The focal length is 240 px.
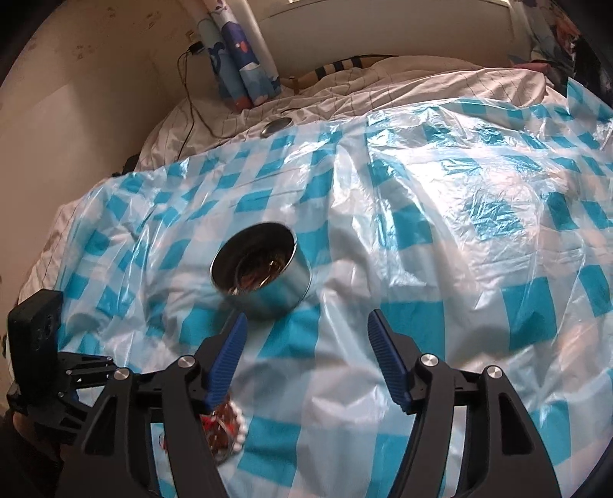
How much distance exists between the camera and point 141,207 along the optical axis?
1.550 ft

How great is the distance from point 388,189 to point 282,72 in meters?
0.84

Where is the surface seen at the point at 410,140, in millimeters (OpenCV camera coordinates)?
(171, -194, 332)

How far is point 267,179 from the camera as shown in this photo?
407 mm

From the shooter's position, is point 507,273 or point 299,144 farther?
point 299,144

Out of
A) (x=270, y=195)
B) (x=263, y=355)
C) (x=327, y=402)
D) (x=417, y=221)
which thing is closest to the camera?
(x=327, y=402)

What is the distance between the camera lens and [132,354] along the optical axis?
243 mm

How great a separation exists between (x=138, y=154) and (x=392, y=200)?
96.9cm

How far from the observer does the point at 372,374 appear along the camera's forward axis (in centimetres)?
15.7

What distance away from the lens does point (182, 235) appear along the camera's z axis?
35.4 centimetres

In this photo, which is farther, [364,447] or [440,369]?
[364,447]

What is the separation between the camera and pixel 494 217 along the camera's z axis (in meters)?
0.19

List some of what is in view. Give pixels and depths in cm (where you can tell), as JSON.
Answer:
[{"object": "round metal lid", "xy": [276, 125]}, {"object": "striped white duvet", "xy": [345, 100], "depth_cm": 55.5}, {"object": "cable", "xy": [189, 101]}]

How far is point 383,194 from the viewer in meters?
0.27

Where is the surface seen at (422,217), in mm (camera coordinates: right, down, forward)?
(116, -40, 216)

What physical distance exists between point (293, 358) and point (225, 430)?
90 millimetres

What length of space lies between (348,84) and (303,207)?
56.7 cm

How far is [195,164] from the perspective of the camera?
58.5 cm
